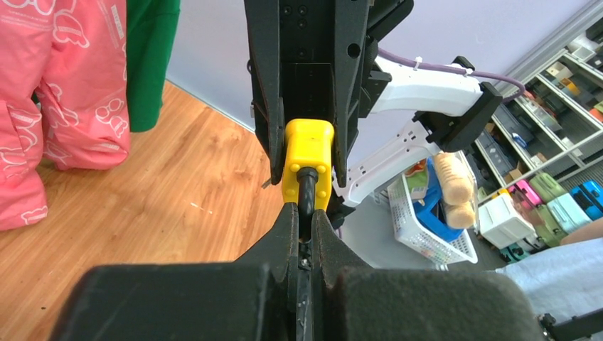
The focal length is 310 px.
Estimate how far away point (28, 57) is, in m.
0.258
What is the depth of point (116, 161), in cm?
44.8
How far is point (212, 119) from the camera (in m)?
0.740
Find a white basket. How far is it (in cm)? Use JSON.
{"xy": [444, 252], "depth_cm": 87.2}
